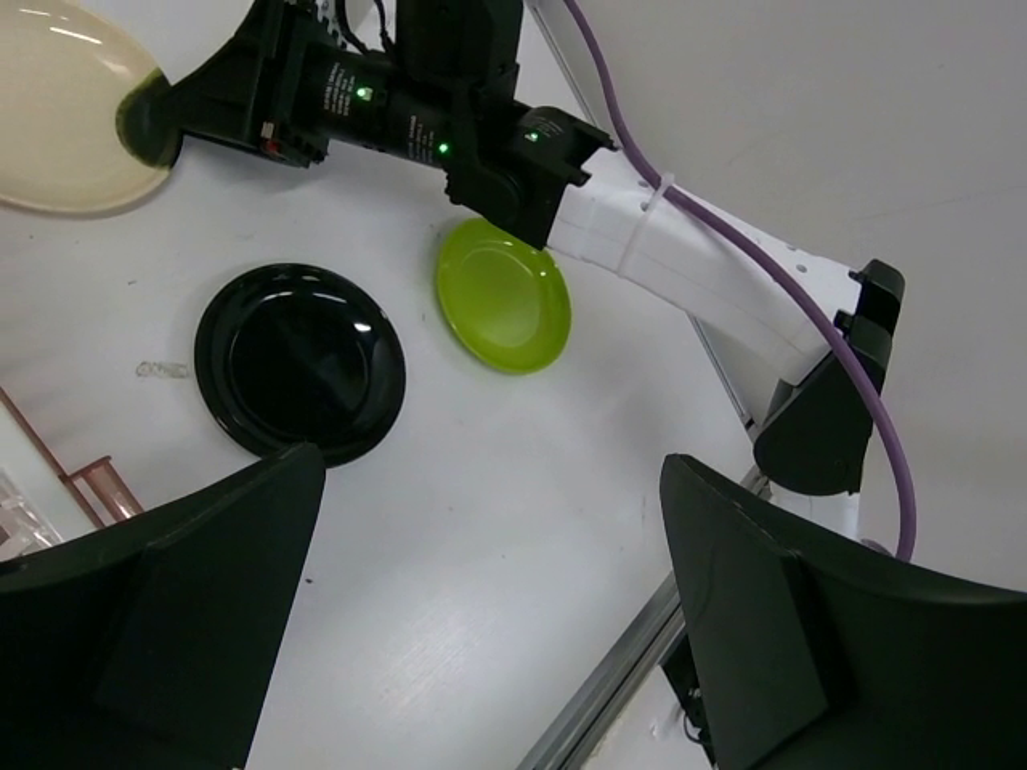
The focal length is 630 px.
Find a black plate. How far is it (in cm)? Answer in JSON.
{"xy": [297, 352], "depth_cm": 44.7}
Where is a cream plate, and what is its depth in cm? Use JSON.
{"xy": [69, 64], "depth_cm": 40.8}
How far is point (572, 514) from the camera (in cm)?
58.0
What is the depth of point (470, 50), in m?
0.34
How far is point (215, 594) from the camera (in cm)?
9.9
